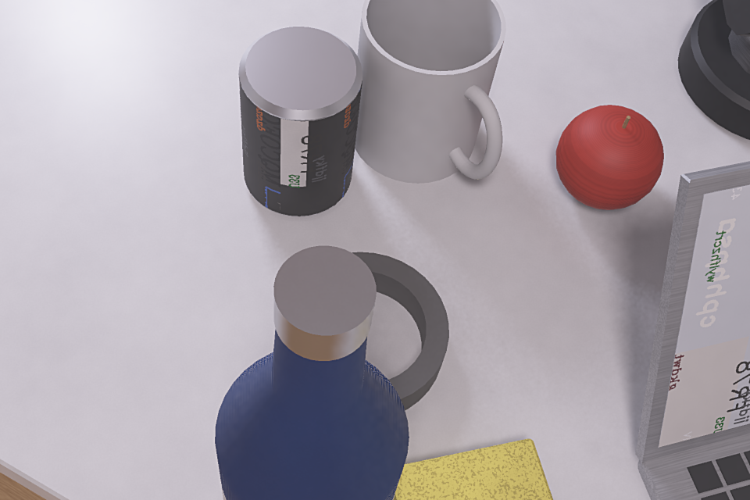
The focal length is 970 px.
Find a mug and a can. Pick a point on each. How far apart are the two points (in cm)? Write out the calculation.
Mug: at (425, 105), depth ≈ 60.6 cm
Can: at (299, 119), depth ≈ 56.3 cm
Gap across the image ≈ 7.6 cm
Depth gap = 60.6 - 56.3 = 4.3 cm
Total distance = sqrt(gap across the image^2 + depth gap^2) = sqrt(7.6^2 + 4.3^2) = 8.7 cm
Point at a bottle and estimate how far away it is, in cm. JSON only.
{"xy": [314, 394], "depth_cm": 31.2}
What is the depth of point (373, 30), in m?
0.65
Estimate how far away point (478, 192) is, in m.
0.68
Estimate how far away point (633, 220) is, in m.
0.68
